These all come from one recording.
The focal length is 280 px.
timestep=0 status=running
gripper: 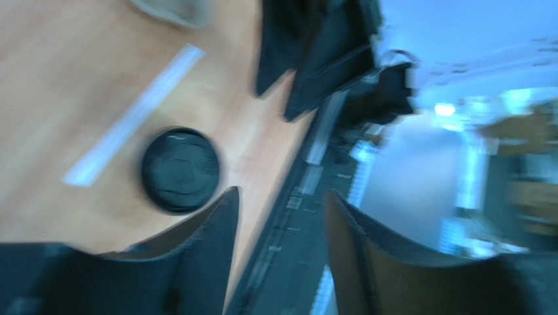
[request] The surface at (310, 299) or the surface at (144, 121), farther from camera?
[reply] The surface at (310, 299).
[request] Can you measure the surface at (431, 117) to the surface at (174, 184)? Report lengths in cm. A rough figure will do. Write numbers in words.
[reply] Seventy-four centimetres.
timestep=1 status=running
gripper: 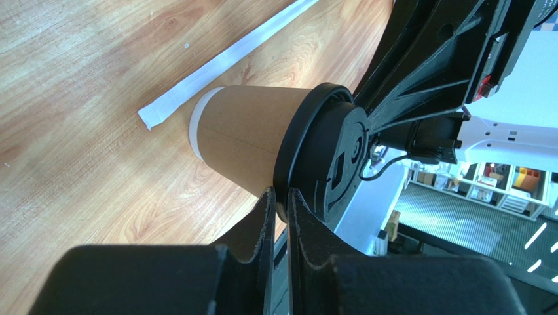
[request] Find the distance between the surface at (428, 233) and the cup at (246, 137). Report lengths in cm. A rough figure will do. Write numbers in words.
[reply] Four hundred fifty-five centimetres.
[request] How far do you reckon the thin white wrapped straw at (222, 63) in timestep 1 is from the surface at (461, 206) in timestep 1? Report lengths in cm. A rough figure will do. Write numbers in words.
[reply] Four hundred sixty-seven centimetres.
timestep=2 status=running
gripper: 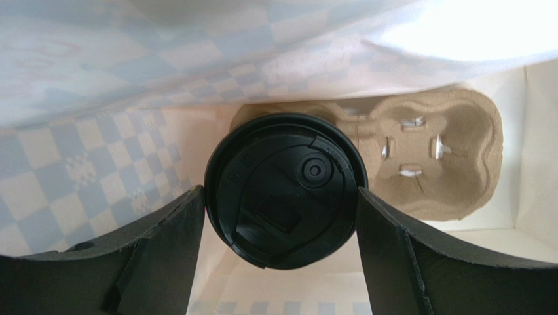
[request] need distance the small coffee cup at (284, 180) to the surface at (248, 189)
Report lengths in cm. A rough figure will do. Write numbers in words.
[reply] Two centimetres.
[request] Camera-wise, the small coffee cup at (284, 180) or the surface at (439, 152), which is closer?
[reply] The small coffee cup at (284, 180).
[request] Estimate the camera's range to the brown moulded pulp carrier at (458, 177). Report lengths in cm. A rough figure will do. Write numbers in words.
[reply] Twenty-five centimetres.
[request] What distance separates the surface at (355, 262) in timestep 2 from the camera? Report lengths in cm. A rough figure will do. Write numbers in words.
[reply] Twenty-five centimetres.
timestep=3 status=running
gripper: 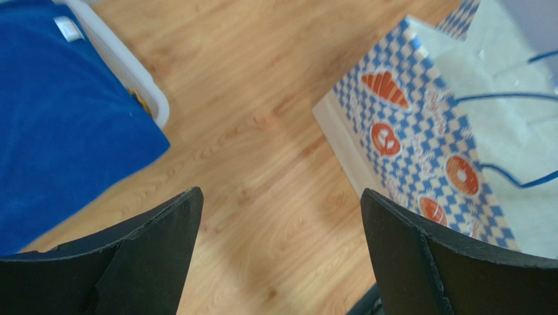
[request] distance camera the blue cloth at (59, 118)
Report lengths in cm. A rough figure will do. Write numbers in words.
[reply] Thirty-four centimetres.
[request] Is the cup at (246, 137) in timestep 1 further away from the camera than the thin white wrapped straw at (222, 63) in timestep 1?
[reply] No.
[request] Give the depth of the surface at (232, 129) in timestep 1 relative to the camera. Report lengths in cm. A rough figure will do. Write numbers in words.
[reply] Seventeen centimetres.
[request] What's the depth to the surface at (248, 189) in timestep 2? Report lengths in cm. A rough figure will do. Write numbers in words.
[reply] Fourteen centimetres.
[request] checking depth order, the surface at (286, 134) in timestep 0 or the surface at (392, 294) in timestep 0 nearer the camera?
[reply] The surface at (392, 294) in timestep 0.
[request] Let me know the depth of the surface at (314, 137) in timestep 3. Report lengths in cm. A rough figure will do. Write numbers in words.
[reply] Fifty-four centimetres.
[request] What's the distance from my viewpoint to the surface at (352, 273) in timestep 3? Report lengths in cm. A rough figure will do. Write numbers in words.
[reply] Fifty-one centimetres.
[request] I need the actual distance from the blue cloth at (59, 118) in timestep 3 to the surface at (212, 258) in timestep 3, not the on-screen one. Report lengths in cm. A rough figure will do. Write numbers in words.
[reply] Twenty-nine centimetres.
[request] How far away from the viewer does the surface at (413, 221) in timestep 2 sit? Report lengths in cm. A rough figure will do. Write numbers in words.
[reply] Ten centimetres.
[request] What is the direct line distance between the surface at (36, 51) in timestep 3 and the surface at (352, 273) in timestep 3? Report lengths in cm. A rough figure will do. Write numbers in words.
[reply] Fifty-eight centimetres.
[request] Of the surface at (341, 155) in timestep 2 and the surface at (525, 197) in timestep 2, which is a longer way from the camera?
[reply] The surface at (525, 197) in timestep 2.
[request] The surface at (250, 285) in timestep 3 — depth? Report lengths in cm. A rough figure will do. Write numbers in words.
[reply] Forty-seven centimetres.
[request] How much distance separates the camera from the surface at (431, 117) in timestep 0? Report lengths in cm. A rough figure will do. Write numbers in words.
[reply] Seventy-eight centimetres.
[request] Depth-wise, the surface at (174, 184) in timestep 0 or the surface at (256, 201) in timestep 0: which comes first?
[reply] The surface at (174, 184) in timestep 0.
